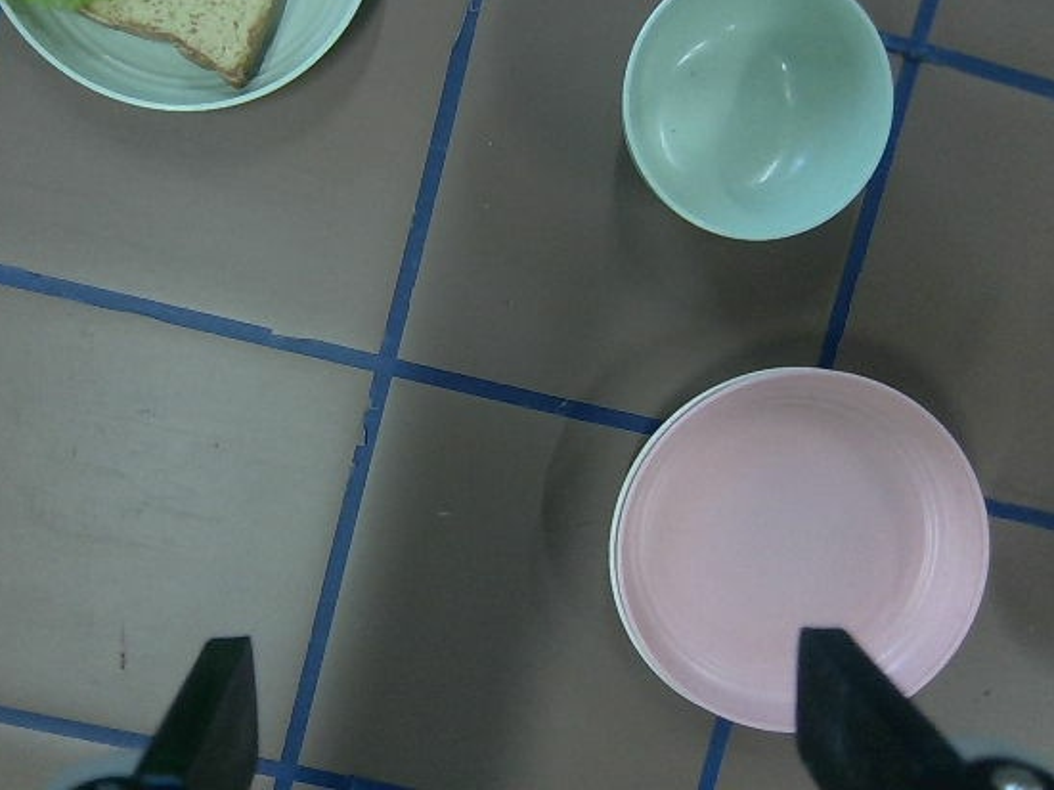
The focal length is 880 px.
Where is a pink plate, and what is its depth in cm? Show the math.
Pixel: (800, 498)
Endpoints: (617, 598), (978, 489)
Size in the image = sqrt((978 - 617)**2 + (598 - 489)**2) = 377 px
Actual size ~ 20.4 cm
Depth = focal length * actual size / size in the image = 880 * 20.4 / 377 = 47.6 cm
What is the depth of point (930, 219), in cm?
49.8
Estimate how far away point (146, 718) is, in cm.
49.2
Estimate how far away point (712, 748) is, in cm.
51.6
